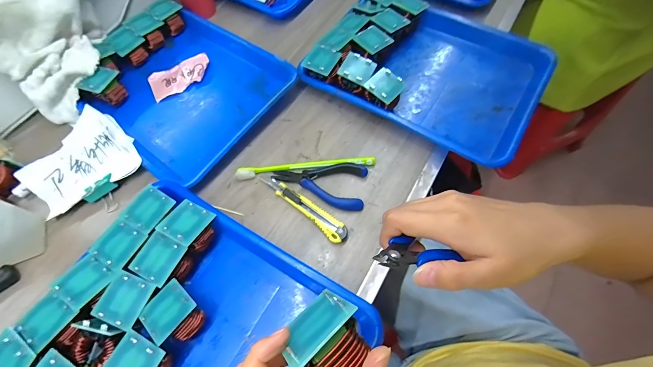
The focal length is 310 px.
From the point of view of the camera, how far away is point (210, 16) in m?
0.60

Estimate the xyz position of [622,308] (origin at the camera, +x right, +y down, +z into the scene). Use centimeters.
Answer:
(40.6, 17.1, 41.8)

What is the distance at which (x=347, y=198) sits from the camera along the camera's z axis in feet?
1.29

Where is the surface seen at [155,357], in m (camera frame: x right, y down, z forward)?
(-0.162, 0.165, 0.289)

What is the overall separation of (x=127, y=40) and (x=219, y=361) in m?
0.51

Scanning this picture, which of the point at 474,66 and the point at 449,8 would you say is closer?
the point at 474,66

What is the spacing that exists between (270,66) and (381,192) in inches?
10.71

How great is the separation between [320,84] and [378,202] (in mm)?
202

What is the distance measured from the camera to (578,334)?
1.551 ft

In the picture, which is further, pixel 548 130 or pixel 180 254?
pixel 548 130

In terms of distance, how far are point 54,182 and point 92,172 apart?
52mm

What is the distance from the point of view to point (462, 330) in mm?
395

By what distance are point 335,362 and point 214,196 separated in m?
0.30

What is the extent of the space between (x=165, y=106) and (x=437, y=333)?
1.750 feet

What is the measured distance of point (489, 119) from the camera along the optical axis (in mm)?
459

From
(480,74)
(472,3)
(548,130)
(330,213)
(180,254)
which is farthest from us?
(548,130)

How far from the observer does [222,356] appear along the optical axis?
32.2cm

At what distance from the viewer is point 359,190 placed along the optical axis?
0.41 metres

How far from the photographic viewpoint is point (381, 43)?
1.544 ft

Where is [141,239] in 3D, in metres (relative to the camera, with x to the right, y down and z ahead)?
(-0.206, 0.063, 0.341)

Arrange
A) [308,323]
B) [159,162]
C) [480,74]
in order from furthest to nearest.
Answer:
[480,74] > [159,162] > [308,323]

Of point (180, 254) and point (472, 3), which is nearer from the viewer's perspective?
point (180, 254)

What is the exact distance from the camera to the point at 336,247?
37.3cm
